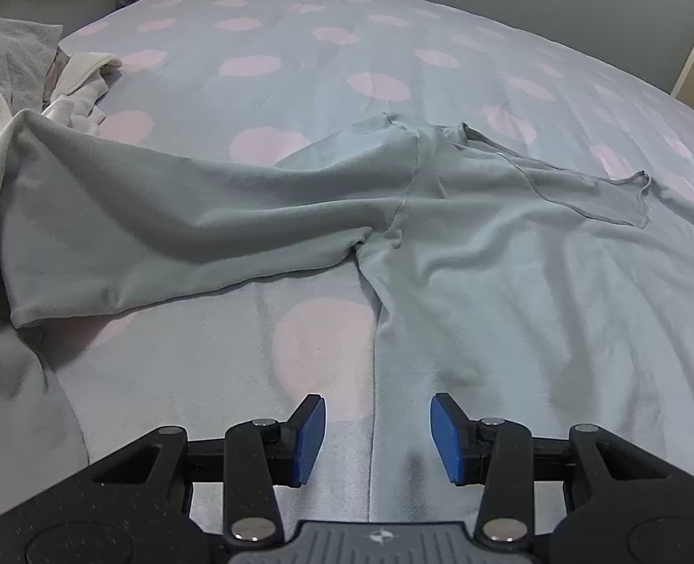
So which is further, pixel [575, 234] or pixel [245, 486]? Answer: Pixel [575, 234].
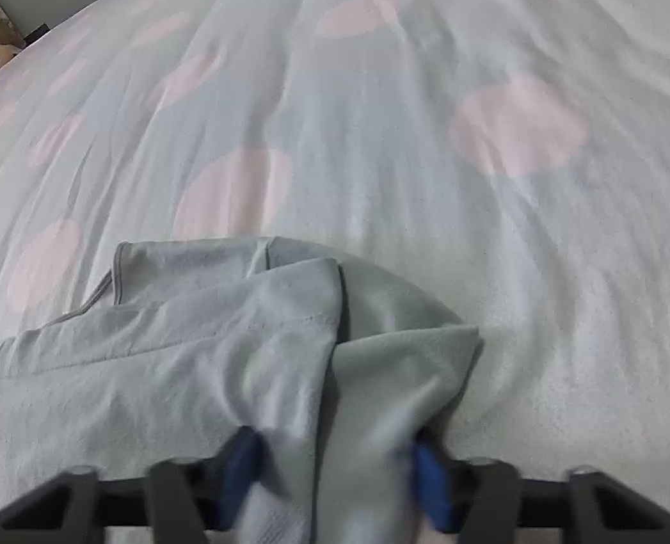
So which is further, pixel [212, 335] or pixel [356, 393]? Answer: Pixel [212, 335].
